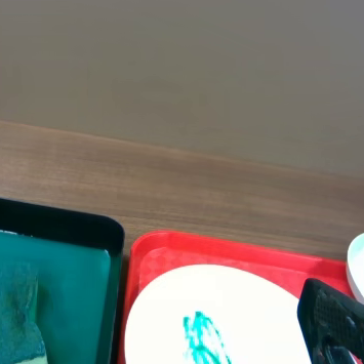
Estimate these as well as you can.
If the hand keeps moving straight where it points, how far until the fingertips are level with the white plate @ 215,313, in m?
0.150m
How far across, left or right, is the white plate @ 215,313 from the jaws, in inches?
3.0in right
